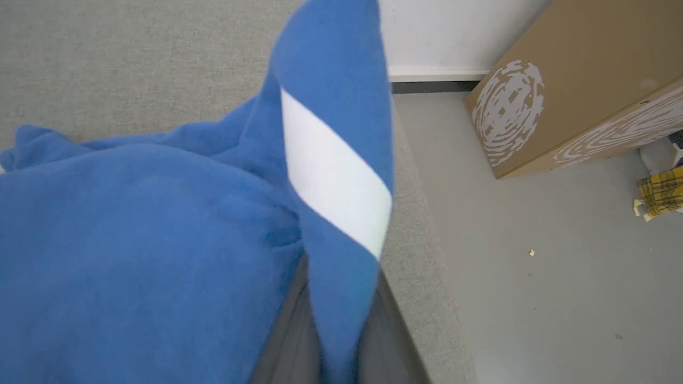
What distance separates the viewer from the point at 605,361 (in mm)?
551

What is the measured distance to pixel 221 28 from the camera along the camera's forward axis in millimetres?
207

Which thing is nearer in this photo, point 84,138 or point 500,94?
point 84,138

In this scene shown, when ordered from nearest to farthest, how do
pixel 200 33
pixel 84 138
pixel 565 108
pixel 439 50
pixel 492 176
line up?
pixel 84 138 < pixel 200 33 < pixel 565 108 < pixel 439 50 < pixel 492 176

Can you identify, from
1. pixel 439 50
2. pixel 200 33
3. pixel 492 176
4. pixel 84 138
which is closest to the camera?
pixel 84 138

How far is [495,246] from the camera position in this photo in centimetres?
59.7

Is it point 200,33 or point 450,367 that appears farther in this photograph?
point 200,33

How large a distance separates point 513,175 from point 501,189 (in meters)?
0.04

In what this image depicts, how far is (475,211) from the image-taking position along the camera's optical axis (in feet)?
2.03

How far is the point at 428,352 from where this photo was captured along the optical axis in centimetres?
16.6

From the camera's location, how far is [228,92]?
18.7 cm

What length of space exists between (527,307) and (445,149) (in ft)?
1.34

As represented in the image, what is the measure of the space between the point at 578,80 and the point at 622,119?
0.313 ft

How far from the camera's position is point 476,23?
52.7 cm

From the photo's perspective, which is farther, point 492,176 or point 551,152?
point 492,176

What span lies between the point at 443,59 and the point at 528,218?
1.428ft

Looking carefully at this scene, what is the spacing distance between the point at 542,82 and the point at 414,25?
269mm

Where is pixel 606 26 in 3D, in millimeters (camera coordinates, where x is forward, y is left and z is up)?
(373, -401, 281)

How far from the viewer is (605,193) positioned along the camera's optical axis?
72.2cm

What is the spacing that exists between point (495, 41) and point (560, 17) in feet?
0.52

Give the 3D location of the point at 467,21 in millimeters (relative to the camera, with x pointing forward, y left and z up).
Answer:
(517, -250, 381)

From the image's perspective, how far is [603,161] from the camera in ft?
2.50

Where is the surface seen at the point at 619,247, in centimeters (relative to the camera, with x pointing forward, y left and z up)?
(66.6, -73.3, -9.6)
